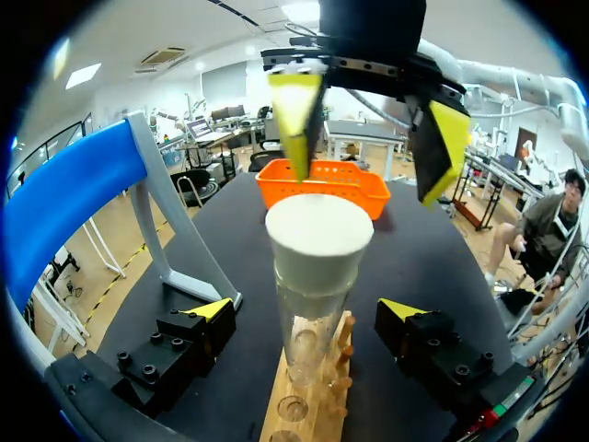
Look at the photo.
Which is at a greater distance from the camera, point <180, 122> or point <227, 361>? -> I'd go with point <180, 122>.
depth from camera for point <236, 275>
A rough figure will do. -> 30 cm or so.
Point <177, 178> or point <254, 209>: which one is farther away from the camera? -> That's point <177, 178>.
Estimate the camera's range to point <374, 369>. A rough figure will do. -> Its depth is about 18 cm.
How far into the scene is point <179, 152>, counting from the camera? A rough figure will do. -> The depth is 380 cm.
